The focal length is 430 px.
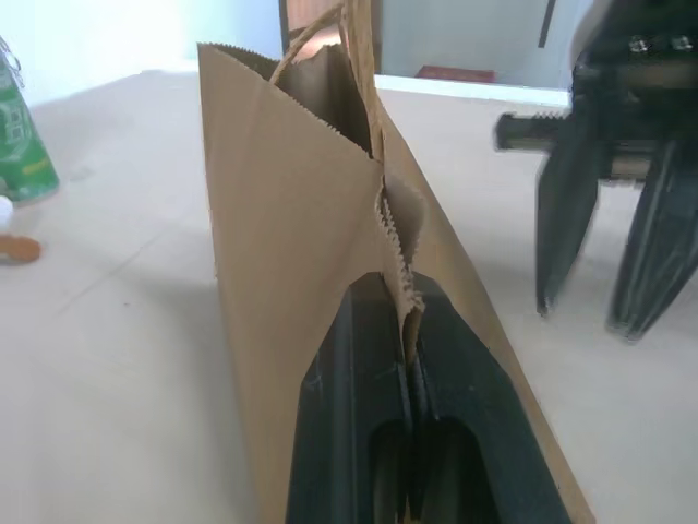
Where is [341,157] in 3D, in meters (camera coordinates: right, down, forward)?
(-0.002, -0.023, 0.094)

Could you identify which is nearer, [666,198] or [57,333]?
[666,198]

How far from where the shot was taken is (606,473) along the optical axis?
0.176 m

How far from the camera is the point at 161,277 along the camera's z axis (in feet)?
0.937

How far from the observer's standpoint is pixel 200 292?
273 millimetres

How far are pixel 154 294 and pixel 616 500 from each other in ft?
0.854

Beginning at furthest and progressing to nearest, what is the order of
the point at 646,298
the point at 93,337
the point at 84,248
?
1. the point at 84,248
2. the point at 93,337
3. the point at 646,298

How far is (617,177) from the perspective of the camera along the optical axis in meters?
0.148

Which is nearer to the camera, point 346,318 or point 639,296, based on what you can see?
point 346,318

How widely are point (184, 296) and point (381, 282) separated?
221mm

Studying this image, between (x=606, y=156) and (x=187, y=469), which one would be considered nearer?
(x=606, y=156)

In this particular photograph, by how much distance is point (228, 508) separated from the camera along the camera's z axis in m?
0.165

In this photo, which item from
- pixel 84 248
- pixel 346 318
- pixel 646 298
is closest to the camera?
pixel 346 318

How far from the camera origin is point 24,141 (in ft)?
1.161

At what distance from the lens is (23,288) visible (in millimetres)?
277

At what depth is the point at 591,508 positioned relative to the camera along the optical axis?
0.165 meters

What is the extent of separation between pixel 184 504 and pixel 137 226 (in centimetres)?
23.5

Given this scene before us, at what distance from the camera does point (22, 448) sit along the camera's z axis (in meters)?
0.186

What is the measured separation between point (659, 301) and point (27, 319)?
307 mm

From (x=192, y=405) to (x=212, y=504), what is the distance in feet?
0.163

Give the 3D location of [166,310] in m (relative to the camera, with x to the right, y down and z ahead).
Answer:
(-0.110, 0.029, 0.259)

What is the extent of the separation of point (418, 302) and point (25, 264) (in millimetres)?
327

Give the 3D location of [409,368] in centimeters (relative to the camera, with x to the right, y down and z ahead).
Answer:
(0.9, 1.6, 6.5)
